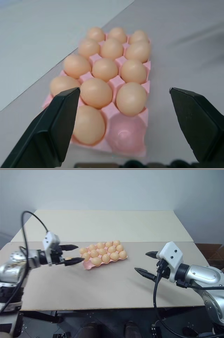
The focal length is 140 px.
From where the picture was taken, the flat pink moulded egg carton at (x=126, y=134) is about 16 centimeters away.
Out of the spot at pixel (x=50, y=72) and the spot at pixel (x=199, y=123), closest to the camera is the spot at pixel (x=199, y=123).
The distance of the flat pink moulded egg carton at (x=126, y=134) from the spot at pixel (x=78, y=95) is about 9 centimeters.
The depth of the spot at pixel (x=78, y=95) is 10 centimeters.
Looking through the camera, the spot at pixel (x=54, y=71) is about 27 centimeters away.
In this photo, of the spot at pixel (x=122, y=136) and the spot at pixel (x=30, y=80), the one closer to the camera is the spot at pixel (x=122, y=136).
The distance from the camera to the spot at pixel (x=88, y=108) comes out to 15 centimeters.
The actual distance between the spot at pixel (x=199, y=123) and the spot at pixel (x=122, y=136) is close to 10 centimeters.
